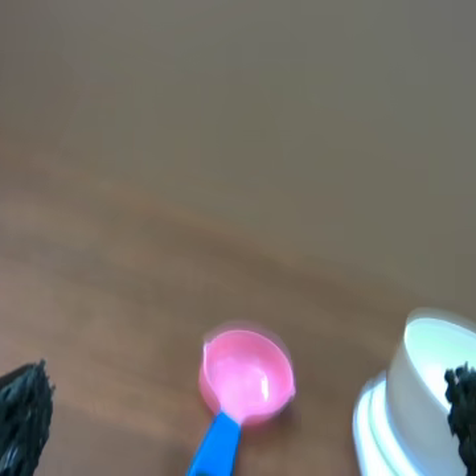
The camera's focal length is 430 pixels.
Prompt: How far forward must the end effector still travel before its fingertips come level with the scoop?
Response: 21 cm from the fingertips.

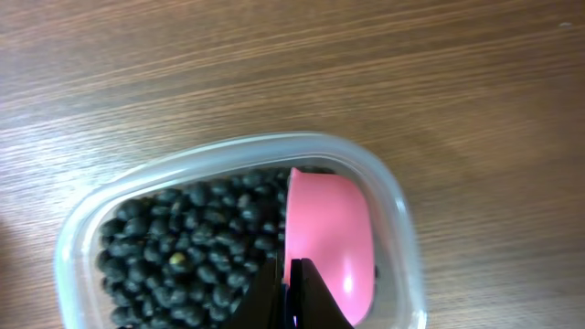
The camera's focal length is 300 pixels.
Prompt: How far forward must the end effector still travel before its fingertips come level with the pink scoop?
Response: 3 cm from the fingertips.

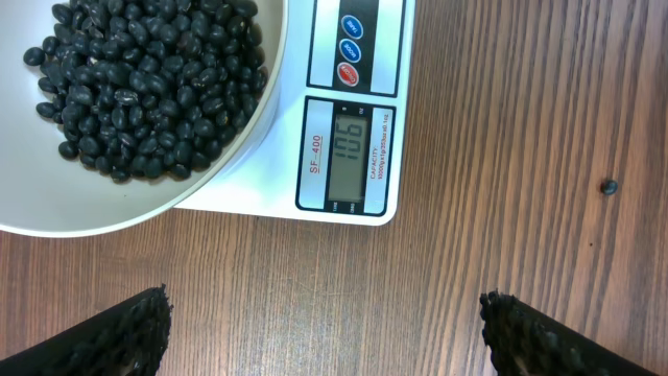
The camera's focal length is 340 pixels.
Prompt: How far forward must the end effector still travel before its fingertips come level with the display?
Response: 12 cm from the fingertips.

